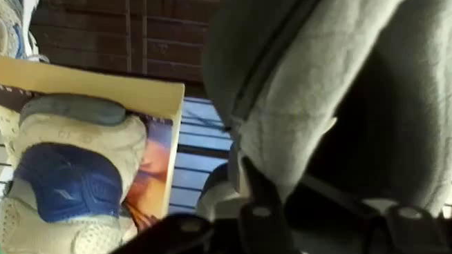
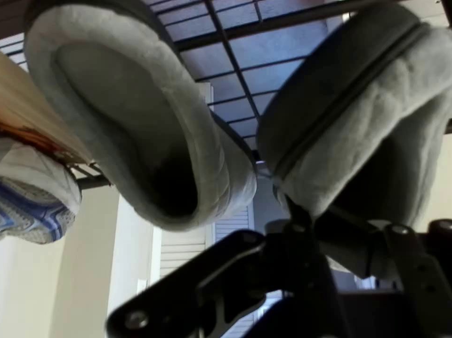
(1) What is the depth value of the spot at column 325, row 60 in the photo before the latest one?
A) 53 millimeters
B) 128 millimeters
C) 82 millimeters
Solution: B
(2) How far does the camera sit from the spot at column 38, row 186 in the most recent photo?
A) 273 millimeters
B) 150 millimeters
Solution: A
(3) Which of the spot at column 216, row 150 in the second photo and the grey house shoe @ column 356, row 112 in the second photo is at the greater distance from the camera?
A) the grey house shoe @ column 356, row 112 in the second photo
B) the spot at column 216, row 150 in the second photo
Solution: B
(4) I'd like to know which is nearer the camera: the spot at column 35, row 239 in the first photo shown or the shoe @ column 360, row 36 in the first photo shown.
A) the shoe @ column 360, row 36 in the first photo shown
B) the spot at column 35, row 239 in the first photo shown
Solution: A
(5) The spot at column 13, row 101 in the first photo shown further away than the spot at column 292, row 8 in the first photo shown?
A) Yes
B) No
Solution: A
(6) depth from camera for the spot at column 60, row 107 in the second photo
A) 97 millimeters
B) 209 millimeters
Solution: B
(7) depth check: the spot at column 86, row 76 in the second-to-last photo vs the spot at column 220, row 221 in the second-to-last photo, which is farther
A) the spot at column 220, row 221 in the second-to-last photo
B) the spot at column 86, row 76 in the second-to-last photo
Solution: B
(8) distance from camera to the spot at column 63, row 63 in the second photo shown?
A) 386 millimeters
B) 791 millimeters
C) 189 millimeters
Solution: C
